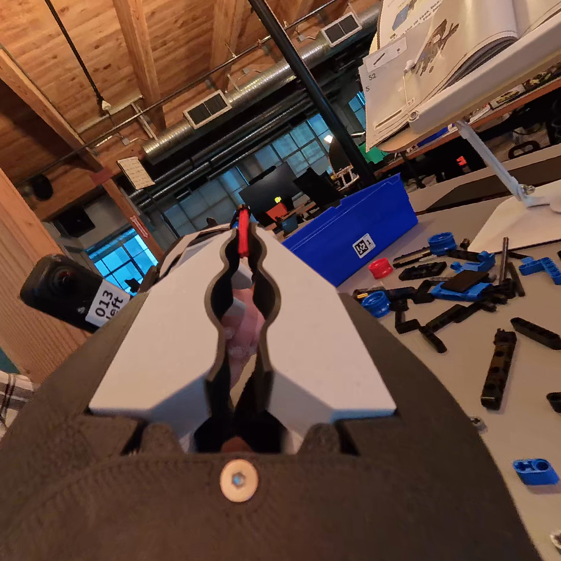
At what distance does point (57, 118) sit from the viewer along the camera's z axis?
10.353 ft

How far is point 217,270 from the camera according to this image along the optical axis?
10.1cm

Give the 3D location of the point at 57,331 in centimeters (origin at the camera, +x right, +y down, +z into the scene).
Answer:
(-49.6, 11.2, 65.4)

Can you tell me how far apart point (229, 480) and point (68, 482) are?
25 millimetres

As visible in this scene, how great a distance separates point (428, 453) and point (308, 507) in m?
0.026

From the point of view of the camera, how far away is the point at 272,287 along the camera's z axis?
3.90 inches

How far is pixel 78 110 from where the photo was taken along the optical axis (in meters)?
3.792

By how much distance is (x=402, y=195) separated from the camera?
0.621m

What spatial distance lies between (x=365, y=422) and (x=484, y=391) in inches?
7.87

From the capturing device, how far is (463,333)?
299mm

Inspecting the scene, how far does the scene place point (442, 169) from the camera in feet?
8.366

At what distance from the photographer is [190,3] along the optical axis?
3408 millimetres

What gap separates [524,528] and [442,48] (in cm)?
44.0

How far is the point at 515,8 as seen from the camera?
0.304 meters

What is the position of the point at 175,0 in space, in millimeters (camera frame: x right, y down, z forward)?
(-1177, -3129, 3220)

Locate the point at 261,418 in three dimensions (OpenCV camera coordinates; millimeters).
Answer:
(-19, 123, 294)

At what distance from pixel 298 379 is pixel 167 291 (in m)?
0.046
